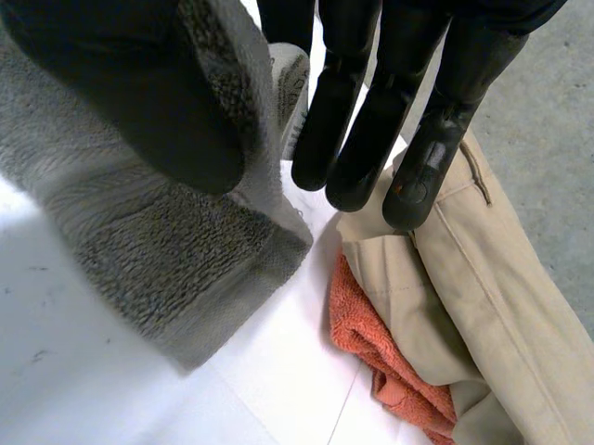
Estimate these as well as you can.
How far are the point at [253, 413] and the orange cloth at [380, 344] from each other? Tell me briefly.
About 8.5 cm apart.
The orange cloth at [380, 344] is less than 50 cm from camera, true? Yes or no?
yes
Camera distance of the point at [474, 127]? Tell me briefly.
About 57.5 cm.
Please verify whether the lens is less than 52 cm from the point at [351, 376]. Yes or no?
yes
